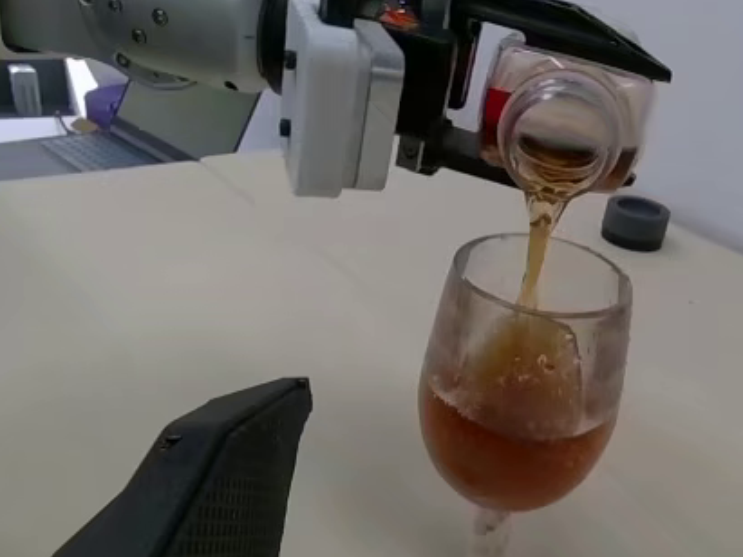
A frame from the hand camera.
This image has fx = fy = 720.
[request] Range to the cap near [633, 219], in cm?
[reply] ~66.5 centimetres
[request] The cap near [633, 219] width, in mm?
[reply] ~58 millimetres
